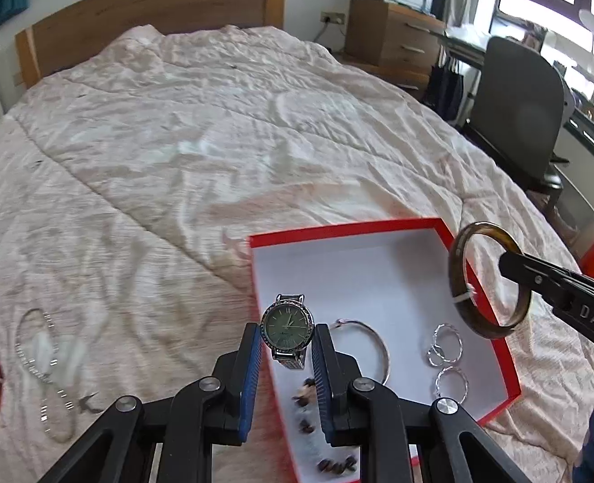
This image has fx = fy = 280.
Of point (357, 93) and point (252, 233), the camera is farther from point (357, 93).
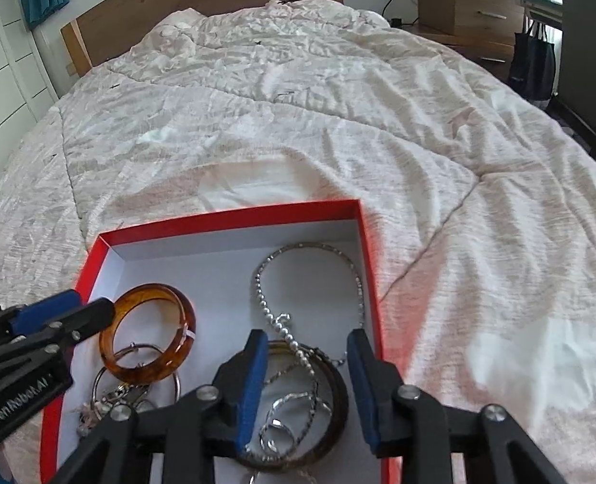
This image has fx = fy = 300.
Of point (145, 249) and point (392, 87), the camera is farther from point (392, 87).
